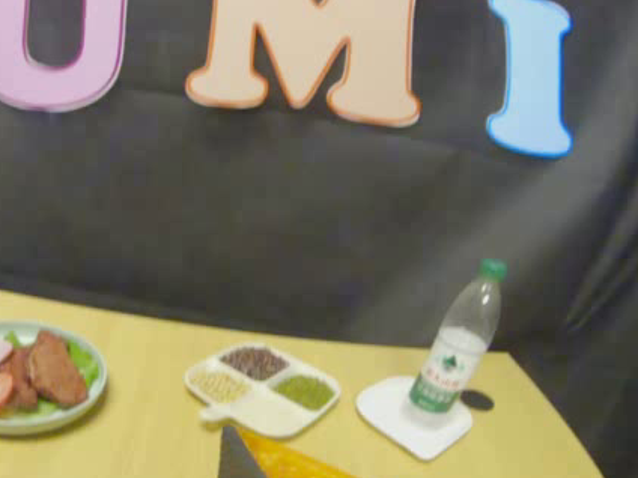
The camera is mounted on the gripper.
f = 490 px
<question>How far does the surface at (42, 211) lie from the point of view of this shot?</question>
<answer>68.8 cm</answer>
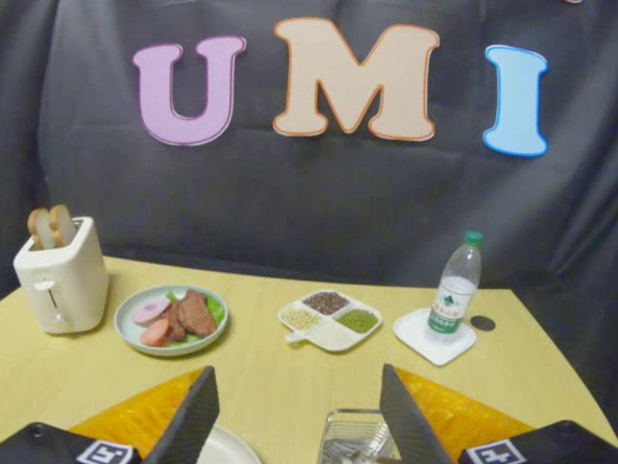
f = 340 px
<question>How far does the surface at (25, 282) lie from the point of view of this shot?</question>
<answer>41.8 cm</answer>
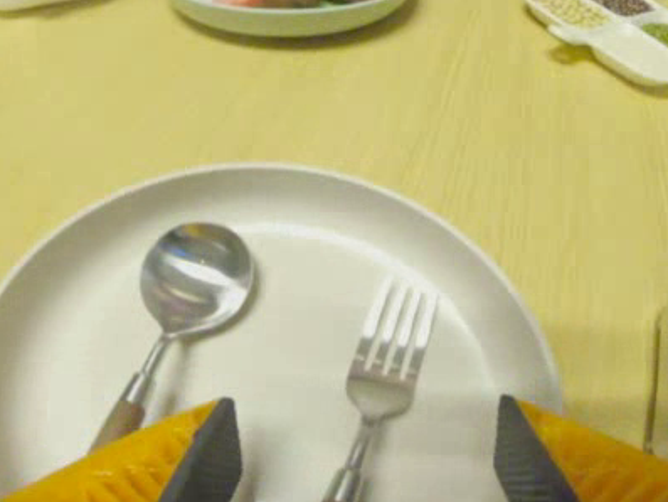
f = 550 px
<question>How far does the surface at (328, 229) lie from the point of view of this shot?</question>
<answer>24.7 cm</answer>
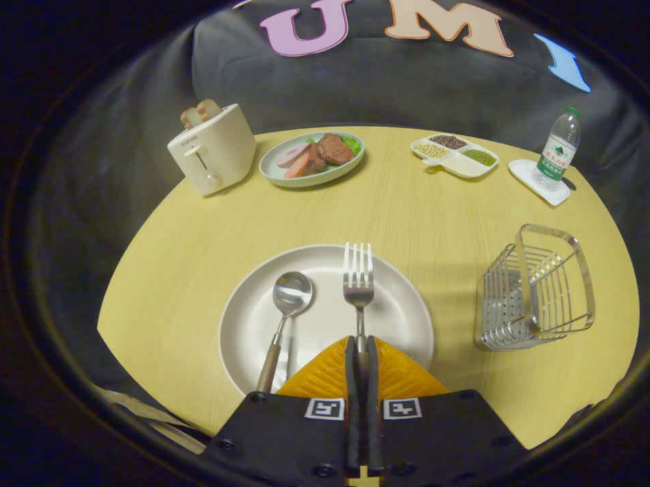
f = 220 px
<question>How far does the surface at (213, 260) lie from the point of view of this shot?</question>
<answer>31.7 cm</answer>
